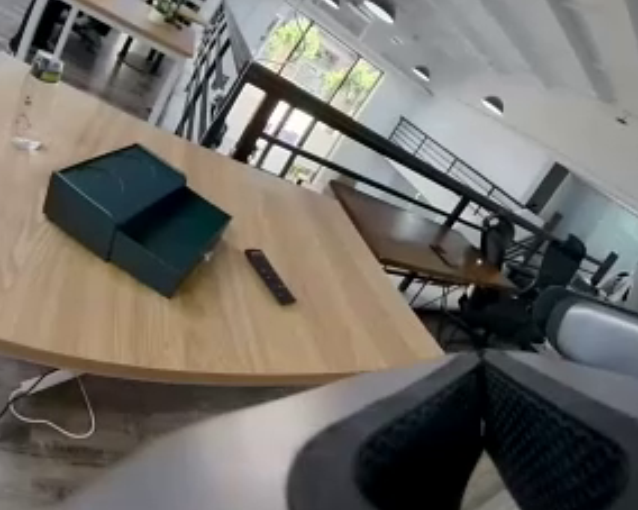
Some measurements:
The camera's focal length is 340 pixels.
How far does the camera sit from the point at (293, 376)?
~0.59 meters.
How far into the scene is the point at (407, 102), counting from the camera?
~6.02 meters.
What is the distance between the point at (439, 151) and the point at (607, 207), measured point to point?
~3.32 meters.
How far is the point at (625, 192) to the point at (210, 223)?
~5.98 meters.
